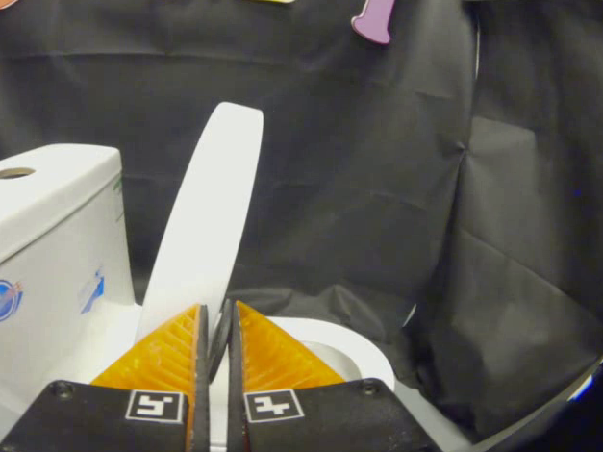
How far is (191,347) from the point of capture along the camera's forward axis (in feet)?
0.34

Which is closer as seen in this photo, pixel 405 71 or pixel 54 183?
pixel 54 183

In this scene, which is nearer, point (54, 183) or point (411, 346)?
point (54, 183)

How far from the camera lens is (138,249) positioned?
37.53 inches

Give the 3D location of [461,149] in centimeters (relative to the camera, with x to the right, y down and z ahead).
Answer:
(57.5, -26.8, 94.3)

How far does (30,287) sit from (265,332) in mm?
215

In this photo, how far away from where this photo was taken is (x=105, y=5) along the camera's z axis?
0.48 meters

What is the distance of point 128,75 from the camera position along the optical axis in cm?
63.6

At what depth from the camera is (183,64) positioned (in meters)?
0.67

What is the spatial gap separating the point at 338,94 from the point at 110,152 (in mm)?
688

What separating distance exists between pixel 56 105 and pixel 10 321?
0.81 meters

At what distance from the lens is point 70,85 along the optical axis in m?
0.59

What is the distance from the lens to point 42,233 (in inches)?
7.73

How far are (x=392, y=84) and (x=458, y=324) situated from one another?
963 millimetres

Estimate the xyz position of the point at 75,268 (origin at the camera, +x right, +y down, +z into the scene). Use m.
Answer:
(-0.239, 0.064, 0.270)

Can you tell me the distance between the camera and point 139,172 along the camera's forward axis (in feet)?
2.67

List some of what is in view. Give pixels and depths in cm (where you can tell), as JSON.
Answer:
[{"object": "white seat ring", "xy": [356, 349]}, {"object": "black cloth wall", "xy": [365, 152], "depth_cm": 96.2}, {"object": "white tank", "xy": [10, 248], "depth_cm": 15.0}, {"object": "white toilet lid", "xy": [212, 210]}]

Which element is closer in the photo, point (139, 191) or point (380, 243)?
point (139, 191)
